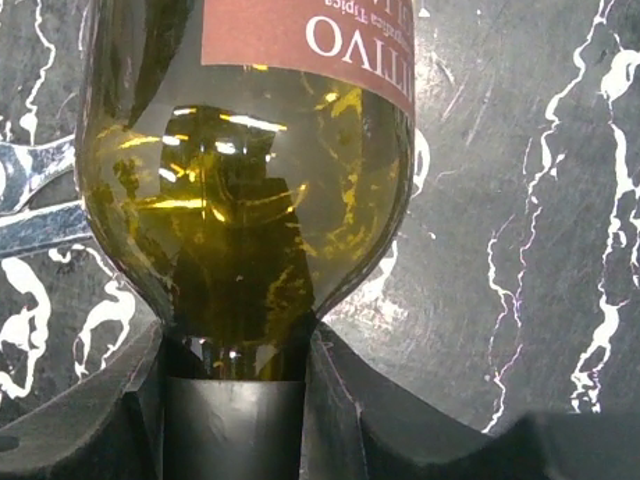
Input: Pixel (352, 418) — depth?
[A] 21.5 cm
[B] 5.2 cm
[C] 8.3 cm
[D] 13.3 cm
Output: C
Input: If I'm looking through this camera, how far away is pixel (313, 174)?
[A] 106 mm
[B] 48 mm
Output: A
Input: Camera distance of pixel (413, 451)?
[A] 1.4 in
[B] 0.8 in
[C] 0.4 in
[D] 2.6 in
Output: D
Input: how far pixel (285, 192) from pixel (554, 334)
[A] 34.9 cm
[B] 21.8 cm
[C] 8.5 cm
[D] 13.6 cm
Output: B
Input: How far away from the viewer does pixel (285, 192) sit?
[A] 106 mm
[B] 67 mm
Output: A
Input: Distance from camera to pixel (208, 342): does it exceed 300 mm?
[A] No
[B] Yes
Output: A
